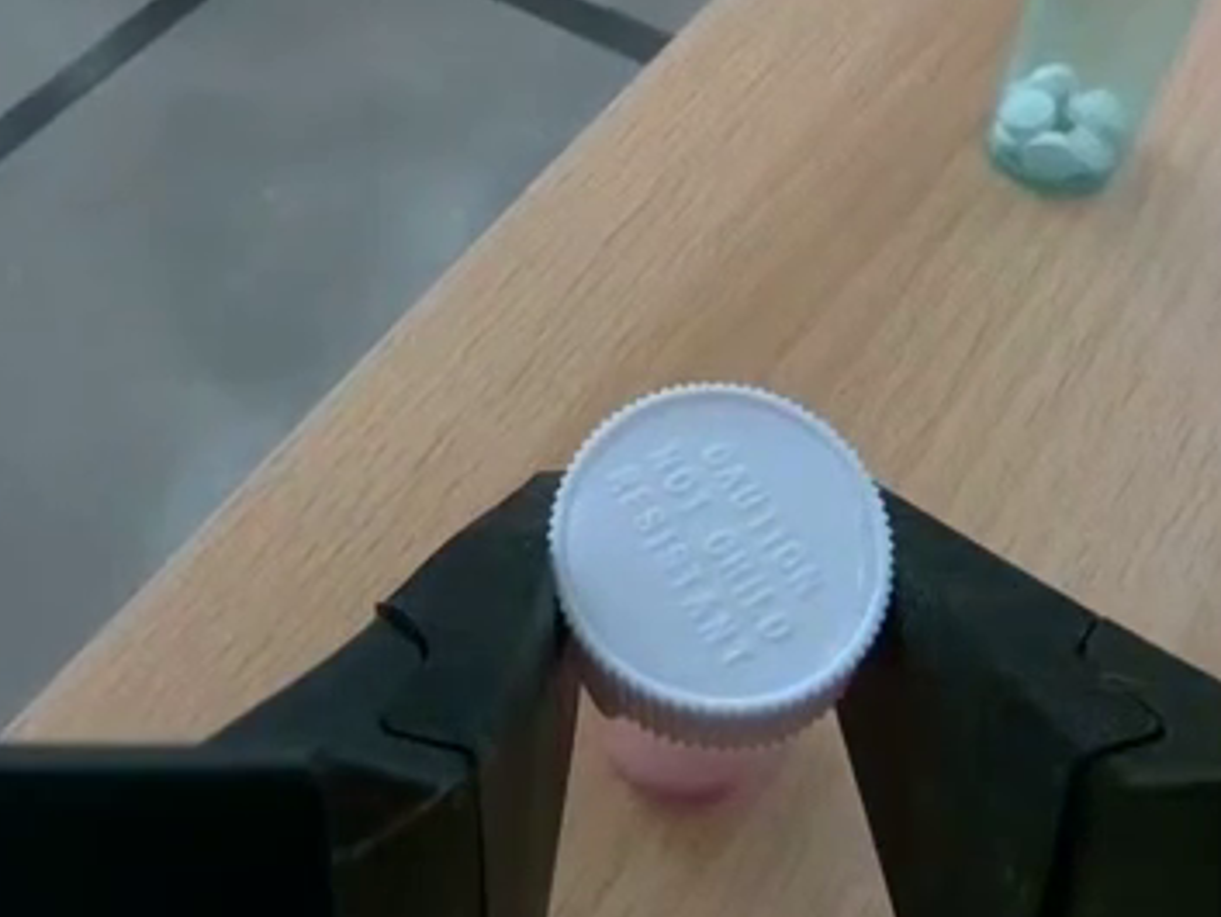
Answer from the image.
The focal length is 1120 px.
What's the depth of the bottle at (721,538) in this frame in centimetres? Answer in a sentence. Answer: It's roughly 8.5 cm from the lens.
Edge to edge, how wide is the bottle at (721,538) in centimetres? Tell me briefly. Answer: 2.5 cm, roughly.
